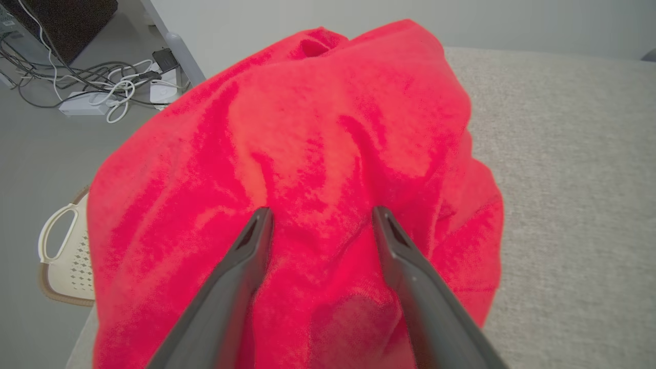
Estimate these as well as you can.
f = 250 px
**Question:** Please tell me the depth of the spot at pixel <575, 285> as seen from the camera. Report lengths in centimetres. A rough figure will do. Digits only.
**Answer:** 12

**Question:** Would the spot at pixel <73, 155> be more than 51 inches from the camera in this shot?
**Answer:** no

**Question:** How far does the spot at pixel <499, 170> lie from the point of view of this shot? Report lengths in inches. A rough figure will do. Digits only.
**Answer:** 6

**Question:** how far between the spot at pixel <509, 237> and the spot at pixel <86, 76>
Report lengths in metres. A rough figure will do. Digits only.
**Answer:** 1.47

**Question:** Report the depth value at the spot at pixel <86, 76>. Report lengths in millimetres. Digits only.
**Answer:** 970

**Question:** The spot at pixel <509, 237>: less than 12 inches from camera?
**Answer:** yes

